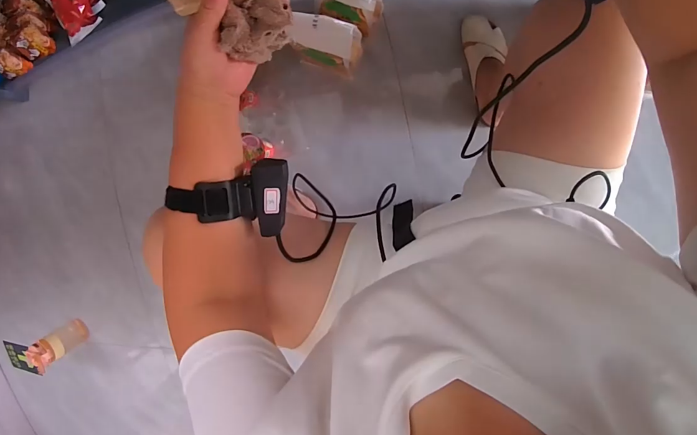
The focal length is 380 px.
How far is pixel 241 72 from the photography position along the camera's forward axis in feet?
1.024

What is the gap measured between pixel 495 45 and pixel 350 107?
0.353m

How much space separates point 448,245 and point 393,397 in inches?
6.62

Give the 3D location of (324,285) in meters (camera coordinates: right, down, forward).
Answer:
(-0.027, 0.081, 0.448)

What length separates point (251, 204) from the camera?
345 millimetres

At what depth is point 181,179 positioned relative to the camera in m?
0.316

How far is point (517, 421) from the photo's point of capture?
174 millimetres

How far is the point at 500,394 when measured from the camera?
193mm

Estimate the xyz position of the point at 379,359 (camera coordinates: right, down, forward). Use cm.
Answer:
(2.2, 10.2, 26.2)

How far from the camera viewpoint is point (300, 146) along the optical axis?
0.828 metres

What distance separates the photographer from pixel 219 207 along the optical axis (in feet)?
1.048

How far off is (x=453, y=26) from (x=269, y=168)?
719mm

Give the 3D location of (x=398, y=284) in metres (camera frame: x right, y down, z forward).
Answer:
(0.044, 0.059, 0.330)

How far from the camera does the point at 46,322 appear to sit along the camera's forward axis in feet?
3.228

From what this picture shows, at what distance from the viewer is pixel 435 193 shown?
79.7 cm
